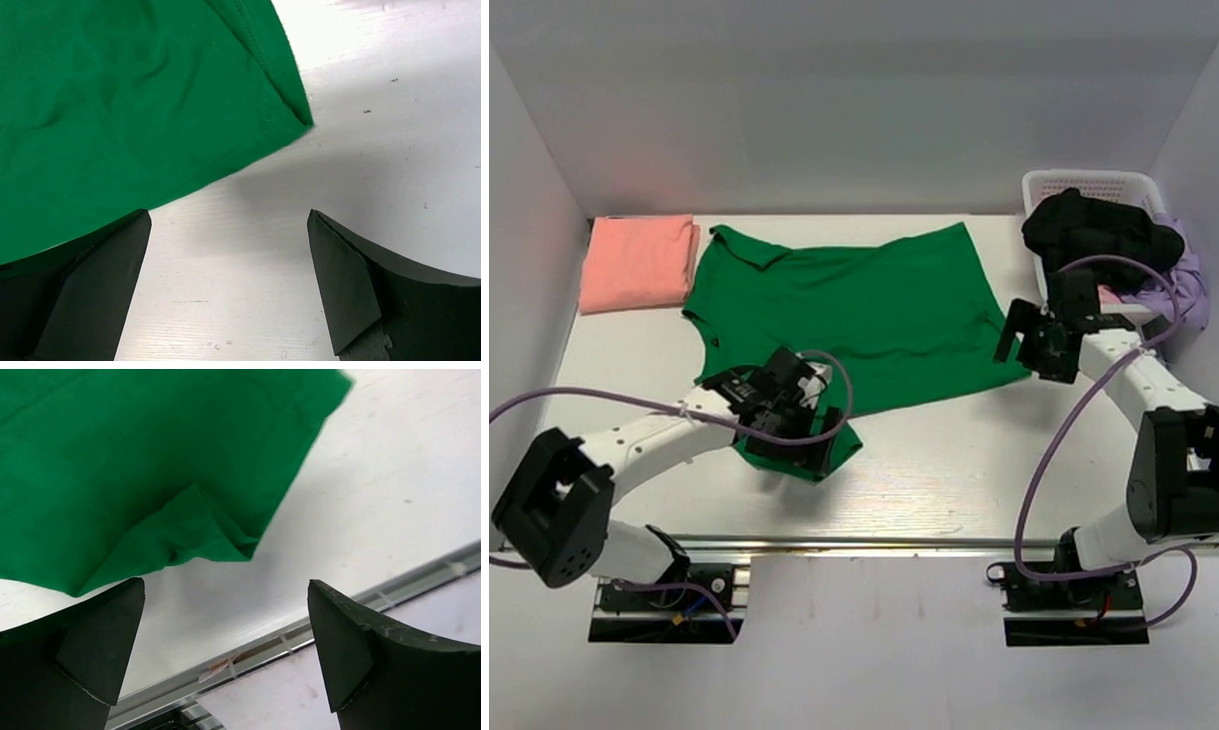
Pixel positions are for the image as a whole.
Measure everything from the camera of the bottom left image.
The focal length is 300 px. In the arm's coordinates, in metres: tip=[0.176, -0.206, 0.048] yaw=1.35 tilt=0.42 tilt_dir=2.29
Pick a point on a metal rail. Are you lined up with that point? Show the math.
Metal rail: at (298, 638)
Going straight down, the gripper lands at: (213, 555)
Offset right in the picture ≈ 0.071 m
Offset up in the picture ≈ -0.100 m
Picture right, in the arm's axes = (cos(yaw), sin(yaw)) = (cos(1.35), sin(1.35)) = (0.219, 0.976)
Picture up, in the arm's axes = (-sin(yaw), cos(yaw)) = (-0.976, 0.219)
Move = offset right * picture right + offset up * picture up = 0.071 * (0.219, 0.976) + (-0.100) * (-0.976, 0.219) = (0.113, 0.047) m
Target = tip + move = (0.176, -0.206) + (0.113, 0.047) = (0.289, -0.159) m
Length of the move = sqrt(0.113^2 + 0.047^2) = 0.122 m
Lined up (within 0.02 m)? 0.122 >= 0.02, so no
